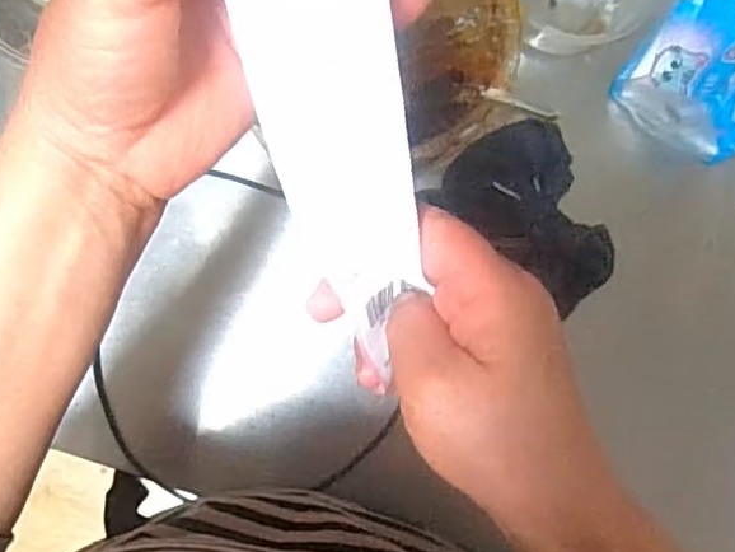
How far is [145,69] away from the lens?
21.2 cm

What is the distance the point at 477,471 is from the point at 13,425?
0.161 metres

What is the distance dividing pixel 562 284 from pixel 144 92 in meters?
0.353

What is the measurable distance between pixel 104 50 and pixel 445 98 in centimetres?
29.7

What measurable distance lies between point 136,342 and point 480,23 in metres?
0.300

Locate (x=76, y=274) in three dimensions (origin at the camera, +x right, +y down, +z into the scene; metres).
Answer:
(-0.098, -0.001, 0.240)

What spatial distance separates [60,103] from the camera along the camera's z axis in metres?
0.214

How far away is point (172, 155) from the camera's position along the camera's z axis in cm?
23.9

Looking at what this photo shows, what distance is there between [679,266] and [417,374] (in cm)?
43.2

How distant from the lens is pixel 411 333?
0.843 feet

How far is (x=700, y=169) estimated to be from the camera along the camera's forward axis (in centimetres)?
57.7

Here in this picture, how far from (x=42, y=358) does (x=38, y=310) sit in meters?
0.018

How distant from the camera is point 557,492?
0.774 ft

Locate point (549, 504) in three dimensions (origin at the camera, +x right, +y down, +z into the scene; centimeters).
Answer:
(5.5, 7.1, 23.7)

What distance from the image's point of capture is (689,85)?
1.774ft

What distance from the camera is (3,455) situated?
0.840 feet

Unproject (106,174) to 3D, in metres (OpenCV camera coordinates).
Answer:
(-0.083, -0.032, 0.229)

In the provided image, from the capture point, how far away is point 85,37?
0.663ft
